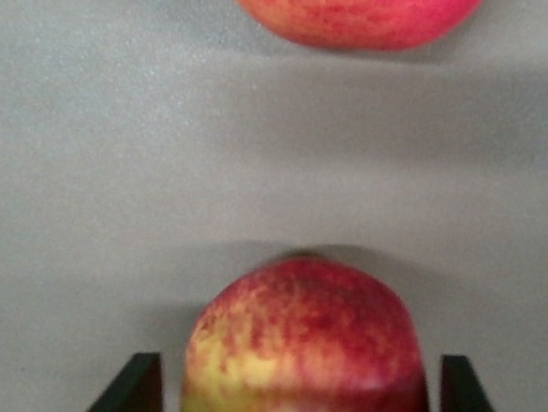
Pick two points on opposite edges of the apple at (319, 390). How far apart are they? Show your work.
Real span ≈ 5.8 cm
Edges: (182, 390), (425, 390)
Apparent span = 425 - 182 = 243 px
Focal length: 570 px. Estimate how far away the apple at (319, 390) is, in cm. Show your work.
Depth = focal length × real span / apparent span = 570 × 5.8 / 243 = 13.6 cm
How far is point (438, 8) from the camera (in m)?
0.126
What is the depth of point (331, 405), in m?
0.125
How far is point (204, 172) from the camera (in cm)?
18.4
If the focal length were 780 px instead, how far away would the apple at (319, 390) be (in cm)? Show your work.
Depth = focal length × real span / apparent span = 780 × 5.8 / 243 = 18.6 cm
